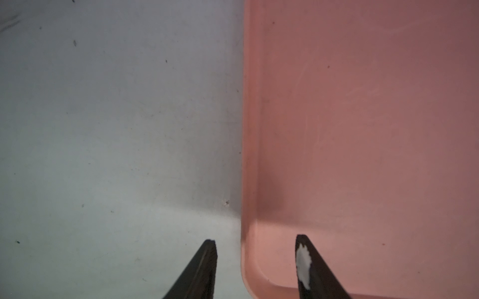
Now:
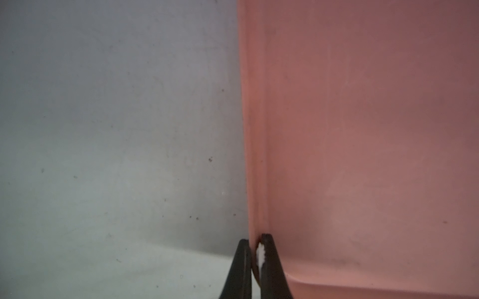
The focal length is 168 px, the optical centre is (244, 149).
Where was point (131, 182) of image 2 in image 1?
[162, 218]
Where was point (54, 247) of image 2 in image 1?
[88, 270]
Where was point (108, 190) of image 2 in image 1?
[142, 225]
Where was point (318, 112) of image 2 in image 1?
[315, 173]
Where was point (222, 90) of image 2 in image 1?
[243, 154]
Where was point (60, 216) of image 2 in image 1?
[97, 244]
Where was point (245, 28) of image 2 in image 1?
[262, 112]
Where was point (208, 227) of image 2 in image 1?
[225, 255]
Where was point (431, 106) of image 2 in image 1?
[396, 173]
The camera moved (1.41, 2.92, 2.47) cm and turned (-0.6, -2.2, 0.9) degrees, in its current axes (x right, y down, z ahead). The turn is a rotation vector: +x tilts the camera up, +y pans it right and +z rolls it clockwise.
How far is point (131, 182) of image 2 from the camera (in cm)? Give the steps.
In image 1: (162, 218)
Lens distortion: small
Without the rotation = (162, 218) rotated by (0.6, 2.2, -0.9) degrees = (171, 216)
Disparity in x = 171 - 131 = 40 px
Pixels from centre = 171 - 244 = -73 px
Depth = (focal length * move right - pixels from centre * move ahead) / disparity = (168 * 1.41 - (-73) * 2.47) / 40 = (236.88 - (-180.31)) / 40 = 417.19 / 40 = 10.4 cm
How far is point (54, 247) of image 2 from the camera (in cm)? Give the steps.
In image 1: (88, 270)
Lens distortion: small, but non-square pixels can throw off triangulation
Depth by eye ~ 12.0 cm
